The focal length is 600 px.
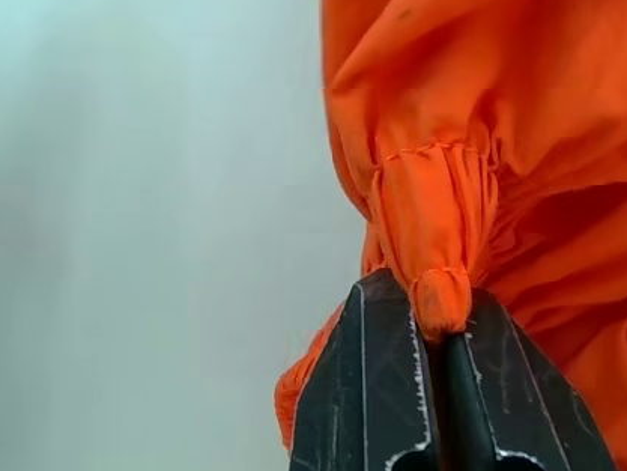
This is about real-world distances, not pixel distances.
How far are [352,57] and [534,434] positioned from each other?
58 millimetres

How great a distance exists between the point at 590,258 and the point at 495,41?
1.51 inches

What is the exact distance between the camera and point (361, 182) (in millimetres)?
90

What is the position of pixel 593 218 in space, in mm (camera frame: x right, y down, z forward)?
(45, -3, 93)

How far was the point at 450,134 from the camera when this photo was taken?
8.3cm

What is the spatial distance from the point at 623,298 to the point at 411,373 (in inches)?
2.09

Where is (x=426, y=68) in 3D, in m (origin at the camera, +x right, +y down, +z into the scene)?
(0.016, -0.024, 0.085)

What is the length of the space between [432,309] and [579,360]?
0.042 metres

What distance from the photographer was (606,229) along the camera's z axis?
9.2 centimetres

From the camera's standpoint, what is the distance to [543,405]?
6.3 centimetres

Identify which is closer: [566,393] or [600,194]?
[566,393]

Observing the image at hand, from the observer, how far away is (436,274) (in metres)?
0.075

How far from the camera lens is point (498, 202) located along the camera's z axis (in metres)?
0.090

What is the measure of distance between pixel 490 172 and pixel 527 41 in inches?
0.75

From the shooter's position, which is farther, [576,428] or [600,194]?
[600,194]

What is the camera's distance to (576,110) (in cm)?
8.1

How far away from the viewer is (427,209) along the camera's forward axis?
0.079 metres

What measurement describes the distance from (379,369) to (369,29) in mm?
50

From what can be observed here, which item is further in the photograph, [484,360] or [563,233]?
[563,233]

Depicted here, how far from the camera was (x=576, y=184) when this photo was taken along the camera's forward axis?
0.088 m

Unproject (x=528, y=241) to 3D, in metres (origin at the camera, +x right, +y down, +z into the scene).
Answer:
(0.036, 0.001, 0.097)
